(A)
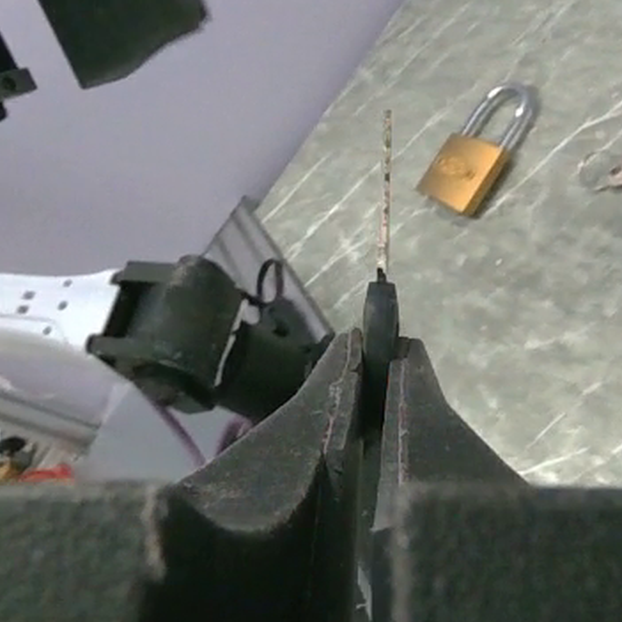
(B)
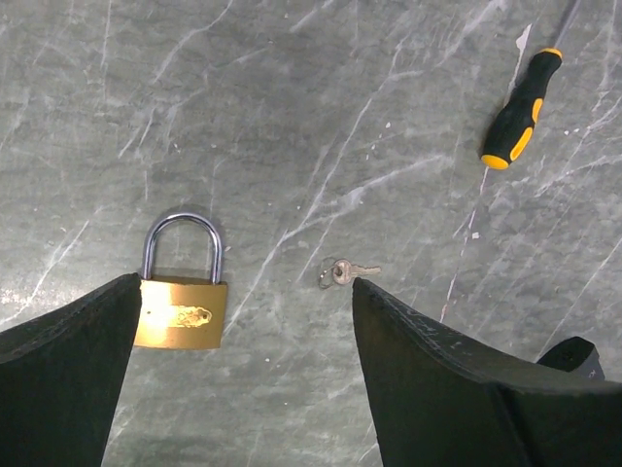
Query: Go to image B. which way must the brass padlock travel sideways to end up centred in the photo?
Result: Right.
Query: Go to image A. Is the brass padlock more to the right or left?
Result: Right.
